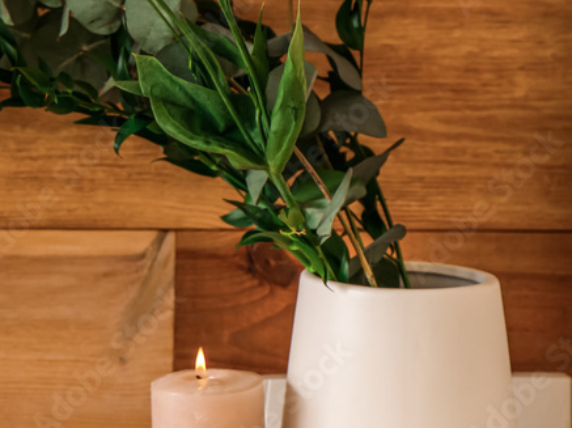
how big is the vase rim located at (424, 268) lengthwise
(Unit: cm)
12.2 cm
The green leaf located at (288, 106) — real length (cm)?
8.8 cm
